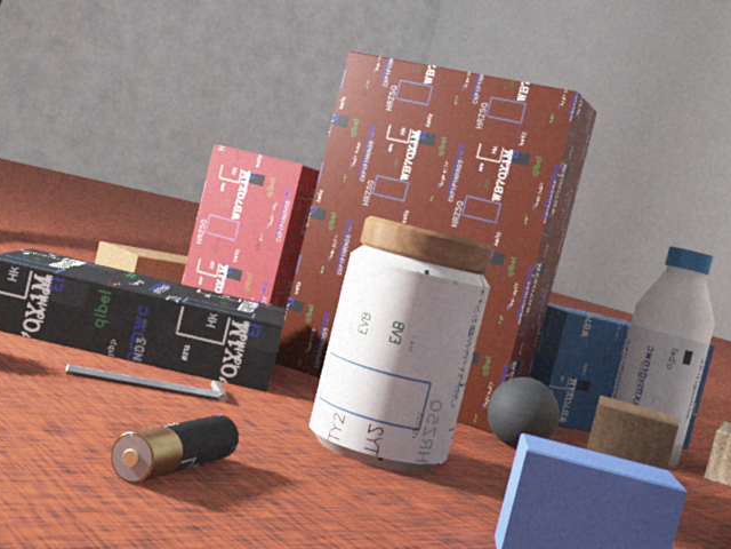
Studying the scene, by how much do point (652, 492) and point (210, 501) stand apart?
0.162 metres

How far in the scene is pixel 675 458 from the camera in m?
0.676

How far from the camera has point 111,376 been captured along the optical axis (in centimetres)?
51.6

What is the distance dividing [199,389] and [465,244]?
165 mm

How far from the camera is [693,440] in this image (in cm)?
81.7

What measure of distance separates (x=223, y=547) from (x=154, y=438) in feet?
0.197

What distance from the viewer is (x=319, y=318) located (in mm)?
683

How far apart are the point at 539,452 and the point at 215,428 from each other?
0.425 ft

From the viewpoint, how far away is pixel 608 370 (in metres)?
0.729

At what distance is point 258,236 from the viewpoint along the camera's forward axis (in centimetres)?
71.8

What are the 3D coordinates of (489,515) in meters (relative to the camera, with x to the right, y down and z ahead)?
(0.054, 0.105, 0.438)

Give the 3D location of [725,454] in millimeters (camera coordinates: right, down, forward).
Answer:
(235, 117, 651)

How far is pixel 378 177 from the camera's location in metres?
0.671

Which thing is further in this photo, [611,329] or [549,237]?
[611,329]

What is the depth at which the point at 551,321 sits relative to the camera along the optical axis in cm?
73.1

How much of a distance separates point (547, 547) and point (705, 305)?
0.347 m

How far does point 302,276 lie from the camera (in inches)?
27.17

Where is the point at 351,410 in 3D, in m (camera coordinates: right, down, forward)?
(-0.007, 0.064, 0.474)
